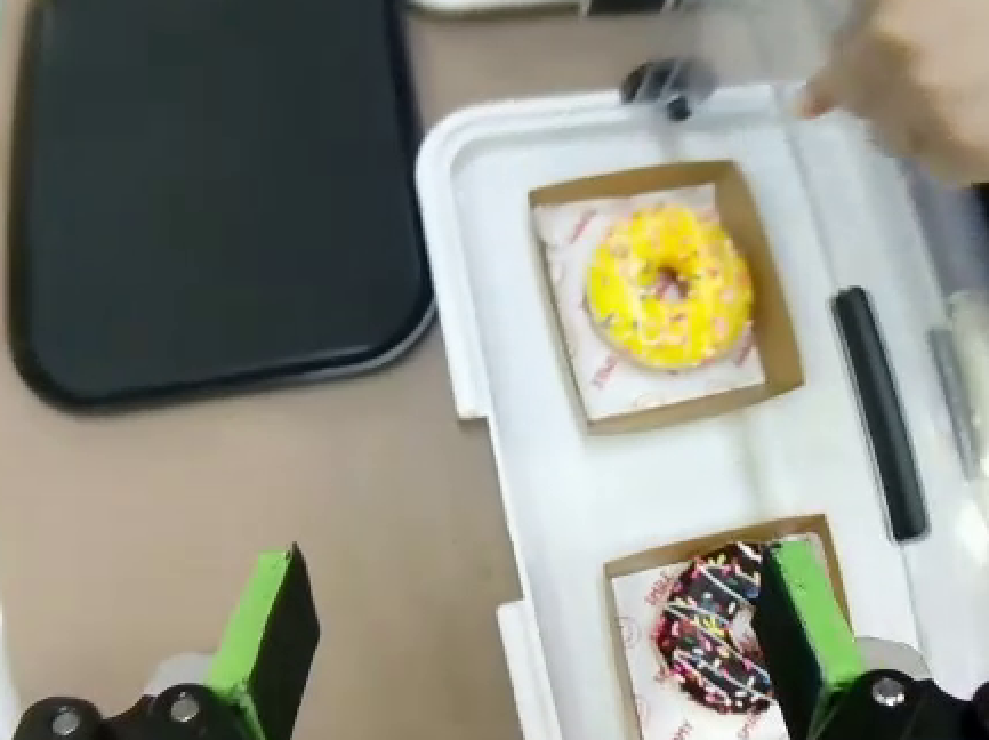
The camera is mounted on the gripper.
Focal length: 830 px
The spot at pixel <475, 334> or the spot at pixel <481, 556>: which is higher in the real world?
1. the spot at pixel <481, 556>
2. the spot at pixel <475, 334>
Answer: 2.
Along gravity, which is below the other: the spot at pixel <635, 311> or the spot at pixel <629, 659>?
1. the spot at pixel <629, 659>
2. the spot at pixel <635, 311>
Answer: 1.
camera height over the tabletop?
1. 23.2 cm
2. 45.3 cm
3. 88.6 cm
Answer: 2.
